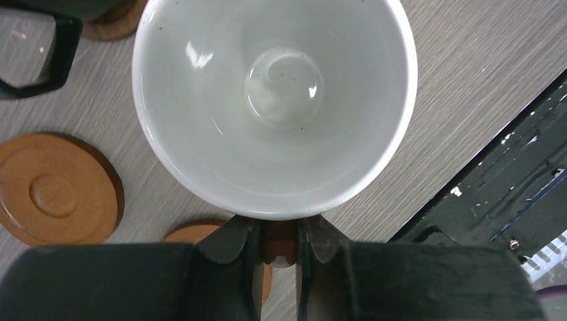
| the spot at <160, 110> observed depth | 9cm |
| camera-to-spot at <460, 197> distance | 24cm |
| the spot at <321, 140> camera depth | 12cm |
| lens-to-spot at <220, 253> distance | 7cm |
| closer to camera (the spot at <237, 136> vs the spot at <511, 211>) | the spot at <237, 136> |
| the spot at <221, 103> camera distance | 12cm |
